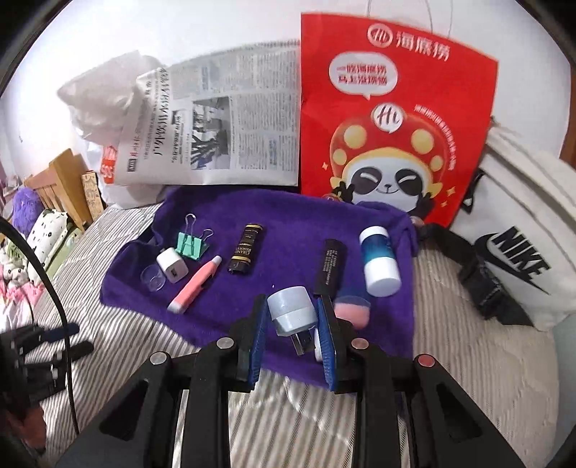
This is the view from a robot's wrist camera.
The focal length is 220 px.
> Tell me which of the spot at 365,62 and the spot at 378,156 sits nearer to the lens.
the spot at 365,62
> What's the distance to the spot at 184,247 from the camera position?
0.261 m
> How far would I have to move to get from the spot at 295,125 to the spot at 477,191 in a straight line?
0.254 m
> Depth of the spot at 349,353 from the viewer?
0.074 m
